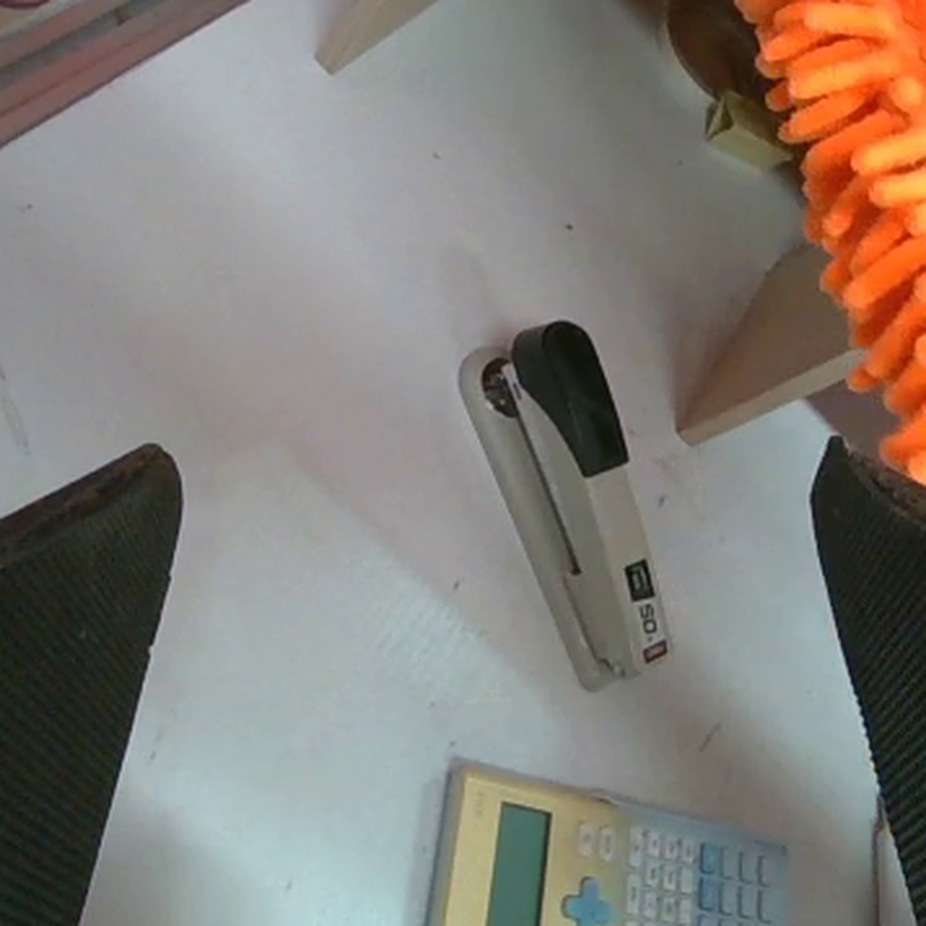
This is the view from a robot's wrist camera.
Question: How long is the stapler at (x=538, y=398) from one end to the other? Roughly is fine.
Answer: 14 cm

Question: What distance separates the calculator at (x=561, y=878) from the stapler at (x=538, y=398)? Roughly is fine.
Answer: 18 cm

